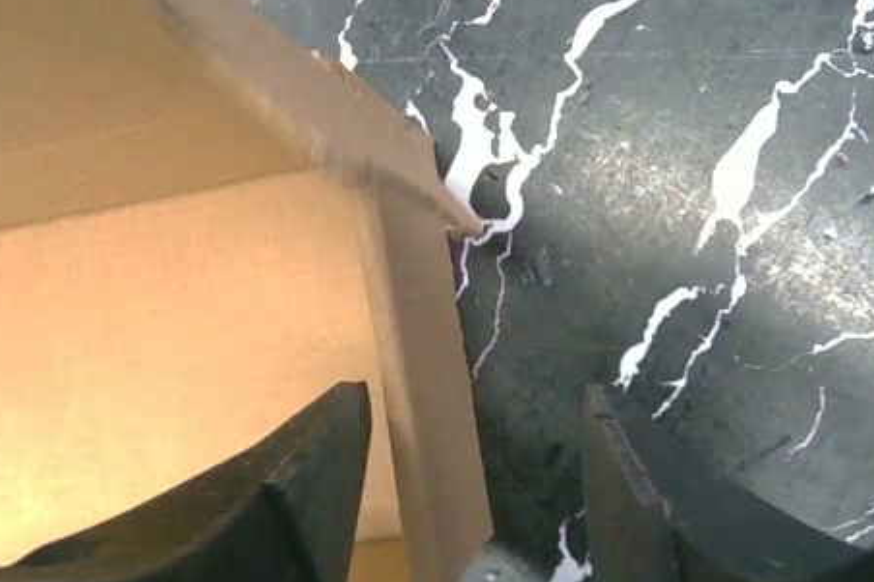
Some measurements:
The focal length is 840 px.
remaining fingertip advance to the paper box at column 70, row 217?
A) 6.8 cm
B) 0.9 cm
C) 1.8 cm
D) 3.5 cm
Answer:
A
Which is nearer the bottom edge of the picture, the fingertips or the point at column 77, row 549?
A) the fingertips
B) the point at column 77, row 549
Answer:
B
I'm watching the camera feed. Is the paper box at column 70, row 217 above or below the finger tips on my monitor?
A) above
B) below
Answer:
A
